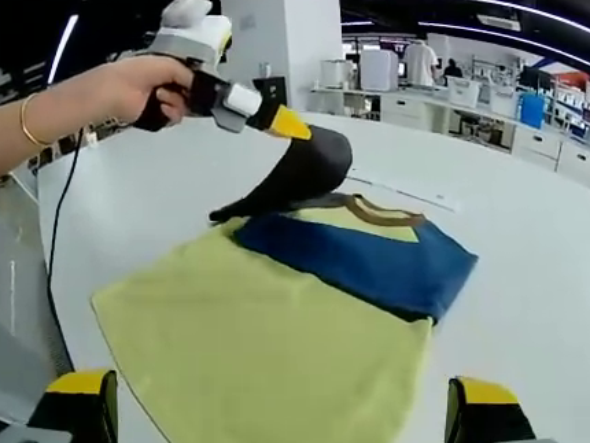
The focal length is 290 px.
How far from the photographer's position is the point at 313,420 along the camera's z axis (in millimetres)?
181

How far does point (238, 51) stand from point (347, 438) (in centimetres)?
351.4

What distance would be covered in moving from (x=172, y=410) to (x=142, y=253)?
263mm

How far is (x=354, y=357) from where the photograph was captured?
23.2cm

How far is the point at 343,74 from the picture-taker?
2.443 meters

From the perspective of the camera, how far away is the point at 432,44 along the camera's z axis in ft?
17.028

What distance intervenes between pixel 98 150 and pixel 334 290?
1.415 m

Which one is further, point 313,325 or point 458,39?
point 458,39

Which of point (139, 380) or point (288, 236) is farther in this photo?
point (288, 236)

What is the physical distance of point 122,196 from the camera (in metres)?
0.585

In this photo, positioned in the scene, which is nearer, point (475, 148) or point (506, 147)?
point (475, 148)

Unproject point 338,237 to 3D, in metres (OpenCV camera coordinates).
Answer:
(0.059, 0.022, 0.390)

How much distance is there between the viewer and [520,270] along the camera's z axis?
310 mm

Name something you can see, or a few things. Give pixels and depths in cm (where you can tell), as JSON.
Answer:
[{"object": "white table", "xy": [553, 303]}, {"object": "black sleeve", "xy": [299, 177], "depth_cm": 32.7}, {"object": "garment", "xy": [279, 344], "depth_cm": 24.8}, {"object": "white strip", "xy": [409, 191], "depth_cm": 52.3}, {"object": "black cable", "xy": [52, 251]}]

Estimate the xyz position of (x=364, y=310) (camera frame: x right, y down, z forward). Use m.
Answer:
(0.072, 0.090, 0.280)

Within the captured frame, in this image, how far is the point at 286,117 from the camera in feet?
0.860

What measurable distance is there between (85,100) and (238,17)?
11.013 ft

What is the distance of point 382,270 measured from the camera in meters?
0.326
